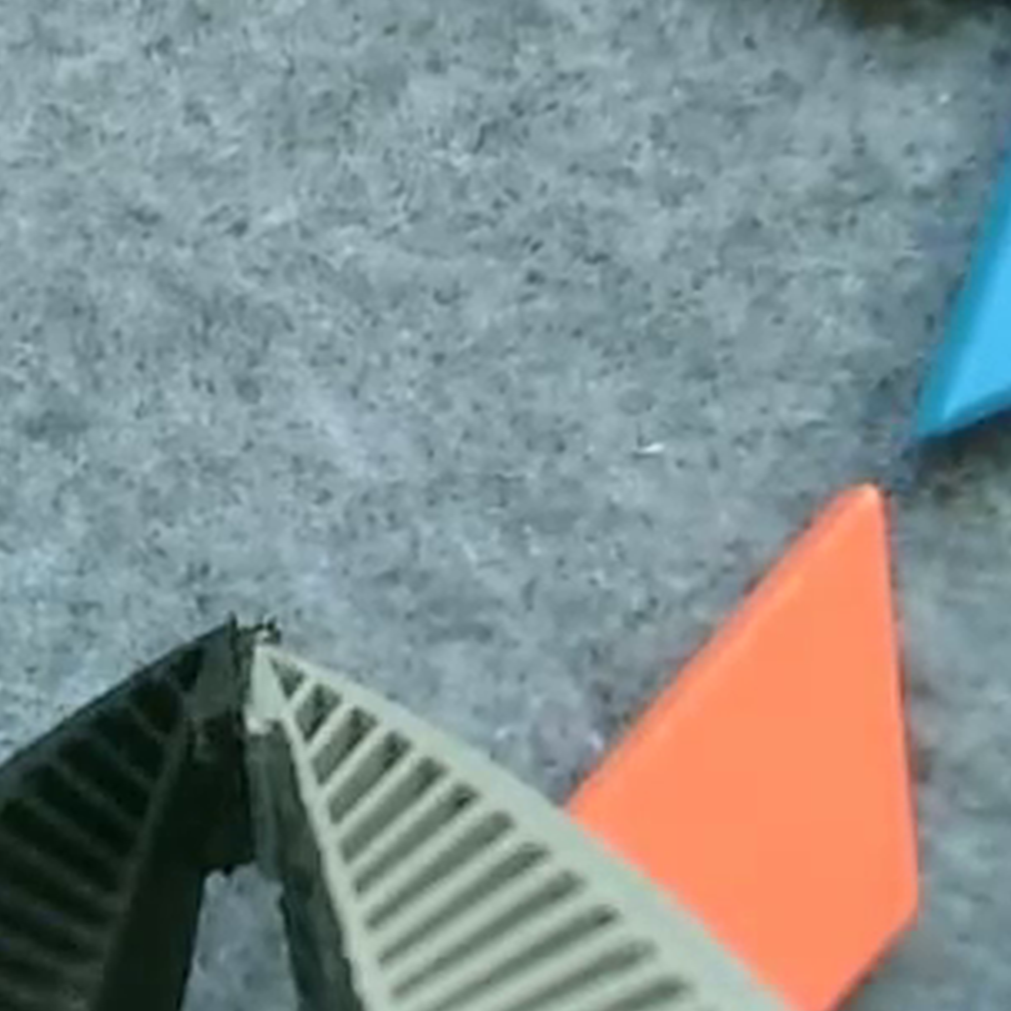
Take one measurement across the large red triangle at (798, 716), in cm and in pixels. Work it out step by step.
Real span: about 2.0 cm
Edge pixels: (712, 641), (913, 816)
Span in the image = sqrt((913 - 712)^2 + (816 - 641)^2) = 267 px
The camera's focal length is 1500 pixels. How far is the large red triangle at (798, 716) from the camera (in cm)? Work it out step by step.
Distance = focal length * real span / span in the image = 1500 * 2.0 / 267 = 11.2 cm
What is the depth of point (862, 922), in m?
0.119
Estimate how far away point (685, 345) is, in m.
0.132
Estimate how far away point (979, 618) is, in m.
0.129
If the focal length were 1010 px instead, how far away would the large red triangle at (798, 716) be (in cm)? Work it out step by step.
Distance = focal length * real span / span in the image = 1010 * 2.0 / 267 = 7.6 cm
